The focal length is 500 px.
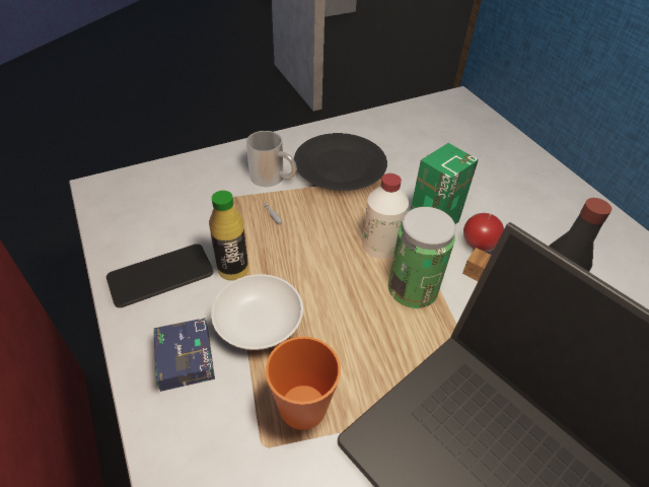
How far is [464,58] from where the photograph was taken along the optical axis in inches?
75.54

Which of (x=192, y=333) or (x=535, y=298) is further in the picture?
(x=192, y=333)

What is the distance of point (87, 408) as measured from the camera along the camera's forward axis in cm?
127.3

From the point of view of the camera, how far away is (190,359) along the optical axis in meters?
0.669

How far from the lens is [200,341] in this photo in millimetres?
689

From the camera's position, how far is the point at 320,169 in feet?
3.272

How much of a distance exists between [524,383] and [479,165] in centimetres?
51.1

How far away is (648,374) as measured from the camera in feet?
1.736

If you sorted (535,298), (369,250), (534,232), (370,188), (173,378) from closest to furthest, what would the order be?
(535,298), (173,378), (369,250), (534,232), (370,188)

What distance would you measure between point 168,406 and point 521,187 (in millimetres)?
752

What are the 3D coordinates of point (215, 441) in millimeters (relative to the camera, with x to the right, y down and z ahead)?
(-136, 247, 625)

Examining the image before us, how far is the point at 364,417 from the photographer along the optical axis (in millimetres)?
639

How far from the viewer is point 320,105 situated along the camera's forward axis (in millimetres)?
2304

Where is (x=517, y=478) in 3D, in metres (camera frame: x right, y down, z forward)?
(0.229, 0.278, 0.593)

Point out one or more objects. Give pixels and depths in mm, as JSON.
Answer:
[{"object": "mug", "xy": [269, 160], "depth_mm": 920}, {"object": "bottle", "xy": [384, 217], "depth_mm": 776}, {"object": "plate", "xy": [341, 161], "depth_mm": 1017}, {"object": "cup", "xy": [303, 379], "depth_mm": 667}]

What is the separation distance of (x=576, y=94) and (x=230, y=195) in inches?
27.65

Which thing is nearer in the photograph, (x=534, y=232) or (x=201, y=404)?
(x=201, y=404)

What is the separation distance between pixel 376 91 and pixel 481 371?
198.8 cm
